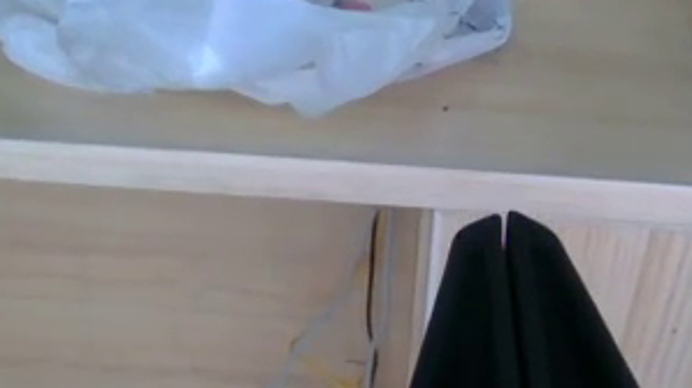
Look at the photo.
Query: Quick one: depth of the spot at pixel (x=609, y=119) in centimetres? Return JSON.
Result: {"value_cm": 32.1}
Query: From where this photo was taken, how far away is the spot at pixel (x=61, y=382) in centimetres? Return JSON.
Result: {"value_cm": 109.9}
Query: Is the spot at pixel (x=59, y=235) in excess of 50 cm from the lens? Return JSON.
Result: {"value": true}
